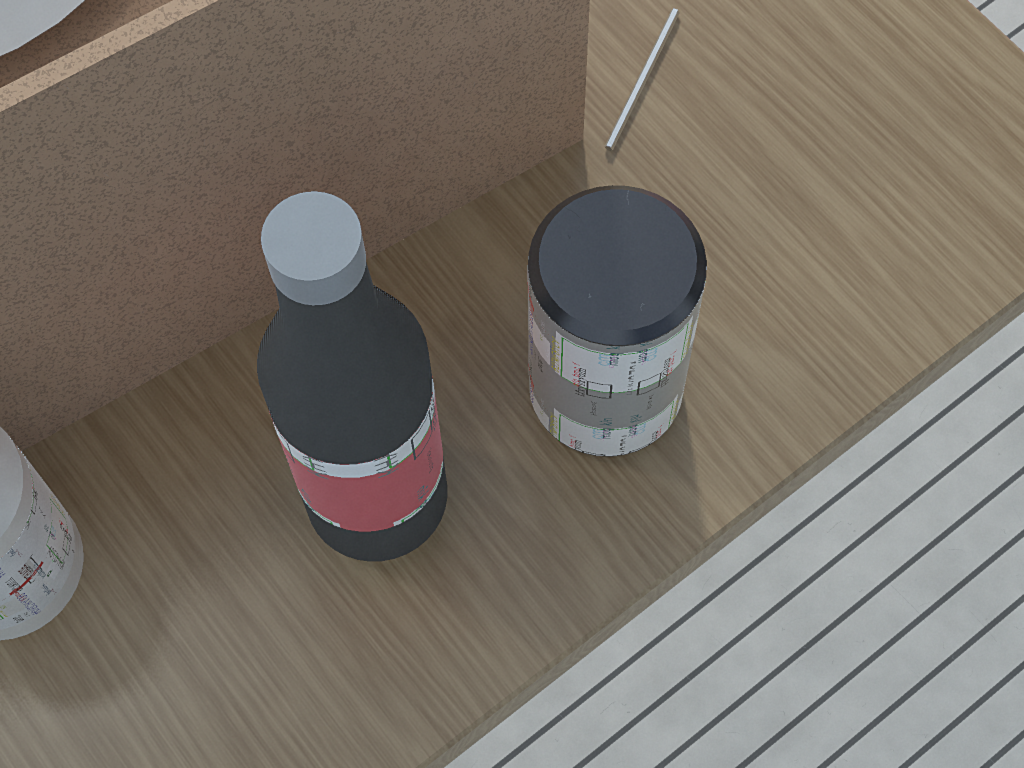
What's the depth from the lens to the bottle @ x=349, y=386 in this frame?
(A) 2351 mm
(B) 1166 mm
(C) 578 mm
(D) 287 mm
C
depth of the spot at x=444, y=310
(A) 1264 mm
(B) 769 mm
B
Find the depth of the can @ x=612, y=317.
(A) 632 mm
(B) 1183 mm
A
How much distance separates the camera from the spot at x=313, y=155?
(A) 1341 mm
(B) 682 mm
B
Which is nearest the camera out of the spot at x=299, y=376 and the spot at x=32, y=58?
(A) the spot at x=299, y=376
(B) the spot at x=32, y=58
A
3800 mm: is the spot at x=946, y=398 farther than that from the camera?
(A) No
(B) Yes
A
